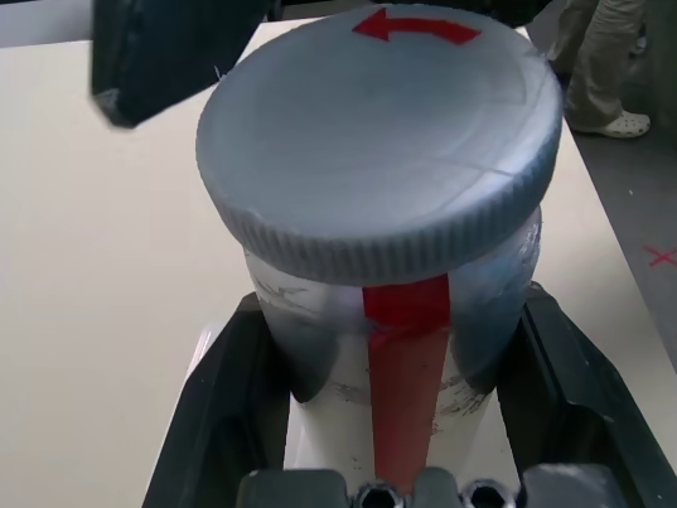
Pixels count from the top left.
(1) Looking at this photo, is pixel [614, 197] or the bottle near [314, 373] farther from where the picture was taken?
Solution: Pixel [614, 197], it's more distant.
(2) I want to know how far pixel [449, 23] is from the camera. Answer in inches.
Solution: Close to 3.5 inches.
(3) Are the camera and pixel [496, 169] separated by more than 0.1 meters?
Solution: no
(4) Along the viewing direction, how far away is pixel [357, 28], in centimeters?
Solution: Pixel [357, 28] sits about 9.3 centimeters away.
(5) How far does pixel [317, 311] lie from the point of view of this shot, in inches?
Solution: Roughly 3.3 inches from the viewpoint.
